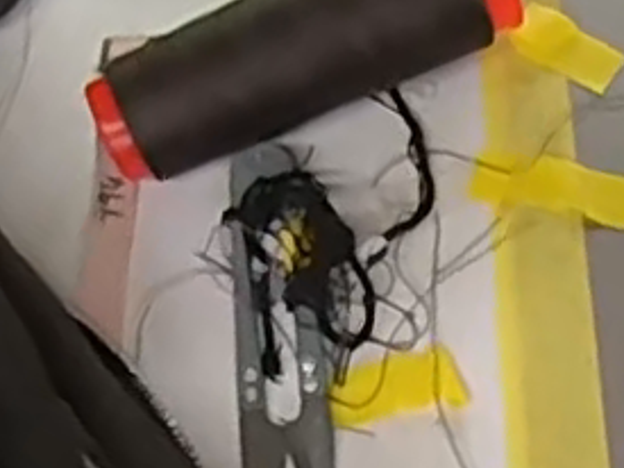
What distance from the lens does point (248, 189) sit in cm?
34.5

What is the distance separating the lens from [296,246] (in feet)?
1.054

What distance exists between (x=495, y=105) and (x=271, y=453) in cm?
11.2

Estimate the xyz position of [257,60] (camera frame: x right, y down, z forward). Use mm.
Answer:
(-14, -45, 335)

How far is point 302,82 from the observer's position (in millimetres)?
337

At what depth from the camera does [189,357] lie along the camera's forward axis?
0.335 metres

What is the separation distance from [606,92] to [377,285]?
8.4 centimetres

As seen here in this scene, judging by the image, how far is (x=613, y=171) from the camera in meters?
0.339

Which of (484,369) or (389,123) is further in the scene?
(389,123)

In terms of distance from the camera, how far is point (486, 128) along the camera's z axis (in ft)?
1.155

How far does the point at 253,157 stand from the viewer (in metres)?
0.345

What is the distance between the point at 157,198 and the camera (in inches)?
13.97

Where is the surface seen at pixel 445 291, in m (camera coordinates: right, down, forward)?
(0.034, 0.015, 0.332)

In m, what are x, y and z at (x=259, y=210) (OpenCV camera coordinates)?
(-0.013, -0.006, 0.345)

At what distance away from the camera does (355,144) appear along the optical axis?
1.164ft

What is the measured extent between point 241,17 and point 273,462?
11.3cm

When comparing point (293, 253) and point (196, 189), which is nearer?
point (293, 253)

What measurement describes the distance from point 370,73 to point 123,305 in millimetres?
88

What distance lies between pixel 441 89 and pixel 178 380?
10.7 cm

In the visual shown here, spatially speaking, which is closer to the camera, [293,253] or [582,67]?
[293,253]

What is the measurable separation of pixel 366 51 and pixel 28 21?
0.367 ft
